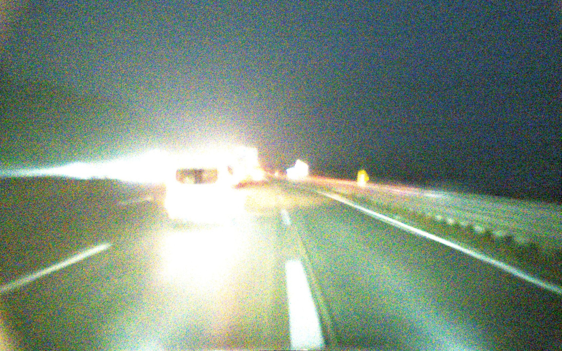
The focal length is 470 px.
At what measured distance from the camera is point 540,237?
29.2ft

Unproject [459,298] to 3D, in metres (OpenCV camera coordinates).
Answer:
(2.19, 1.51, 5.96)

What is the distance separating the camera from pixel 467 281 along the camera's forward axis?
702cm

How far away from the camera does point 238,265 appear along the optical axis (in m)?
7.96

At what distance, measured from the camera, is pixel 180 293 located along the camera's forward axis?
609cm

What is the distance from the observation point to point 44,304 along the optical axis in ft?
18.1

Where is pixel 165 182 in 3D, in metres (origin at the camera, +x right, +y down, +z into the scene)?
(-2.85, 0.22, 11.27)

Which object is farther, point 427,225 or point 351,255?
point 427,225

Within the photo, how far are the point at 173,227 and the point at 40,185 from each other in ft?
56.4

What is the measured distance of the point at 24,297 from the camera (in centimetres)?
574

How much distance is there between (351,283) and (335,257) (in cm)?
201

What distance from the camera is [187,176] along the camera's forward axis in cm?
1125

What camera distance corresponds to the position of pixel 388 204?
70.4ft

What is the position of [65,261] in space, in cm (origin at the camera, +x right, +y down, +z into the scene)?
(-374, 143, 802)

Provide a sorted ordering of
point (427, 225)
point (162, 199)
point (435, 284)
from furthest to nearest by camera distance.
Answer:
1. point (427, 225)
2. point (162, 199)
3. point (435, 284)

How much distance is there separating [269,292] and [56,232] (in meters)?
7.88

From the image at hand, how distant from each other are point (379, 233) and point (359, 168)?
14.9 metres

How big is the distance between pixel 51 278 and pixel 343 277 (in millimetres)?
4261

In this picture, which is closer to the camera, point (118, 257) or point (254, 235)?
point (118, 257)

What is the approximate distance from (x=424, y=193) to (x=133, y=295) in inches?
487

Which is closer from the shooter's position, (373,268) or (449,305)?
(449,305)

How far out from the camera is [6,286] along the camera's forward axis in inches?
243

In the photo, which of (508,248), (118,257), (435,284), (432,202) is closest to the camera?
(435,284)
